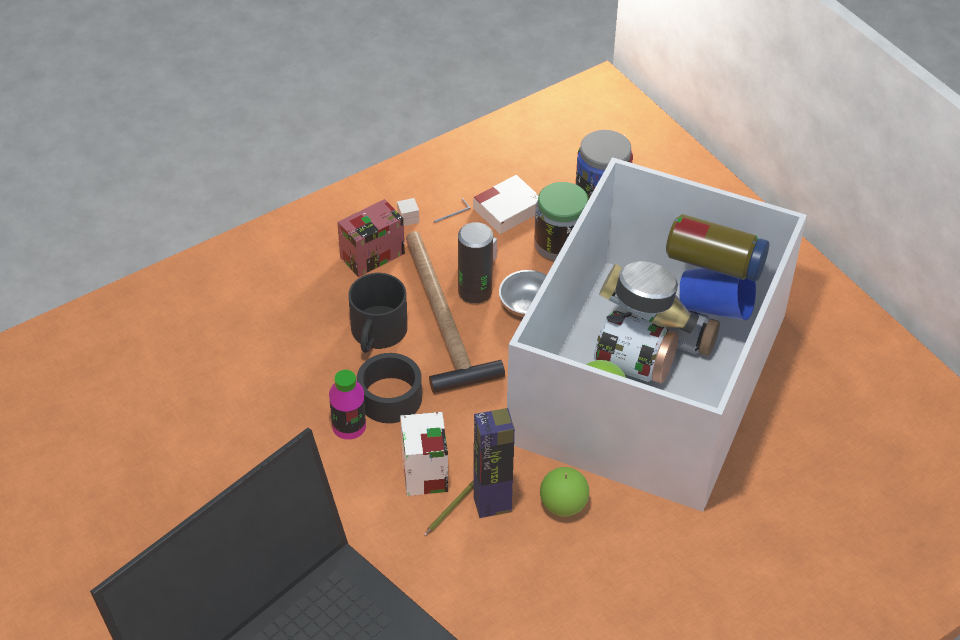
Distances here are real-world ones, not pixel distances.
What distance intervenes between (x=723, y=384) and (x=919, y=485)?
317 millimetres

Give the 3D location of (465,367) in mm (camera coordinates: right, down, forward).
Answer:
(-21, 70, 2467)

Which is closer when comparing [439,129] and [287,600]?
[287,600]

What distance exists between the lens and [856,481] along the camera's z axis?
7.766 ft

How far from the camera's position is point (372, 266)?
262.3 cm

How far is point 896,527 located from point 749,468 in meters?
0.218

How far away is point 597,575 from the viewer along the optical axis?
2.261m

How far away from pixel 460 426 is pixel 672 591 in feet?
1.314

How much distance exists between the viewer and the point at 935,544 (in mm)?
2298

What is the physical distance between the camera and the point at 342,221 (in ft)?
8.483

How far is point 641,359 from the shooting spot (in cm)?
242.5

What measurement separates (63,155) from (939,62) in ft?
7.226

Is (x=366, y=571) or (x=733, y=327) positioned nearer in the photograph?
(x=366, y=571)

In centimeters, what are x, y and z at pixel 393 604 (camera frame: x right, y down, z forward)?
(-11.5, 37.8, 221.4)

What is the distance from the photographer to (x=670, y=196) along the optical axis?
2481 mm

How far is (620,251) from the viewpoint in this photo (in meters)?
2.610

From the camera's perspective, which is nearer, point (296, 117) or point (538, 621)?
point (538, 621)
